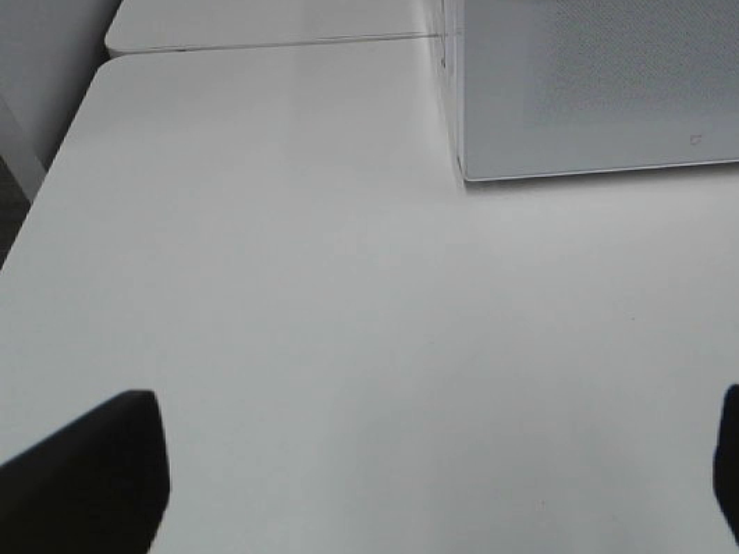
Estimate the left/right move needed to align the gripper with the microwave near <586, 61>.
10.1 centimeters right.

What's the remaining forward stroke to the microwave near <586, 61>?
Around 37.2 centimeters.

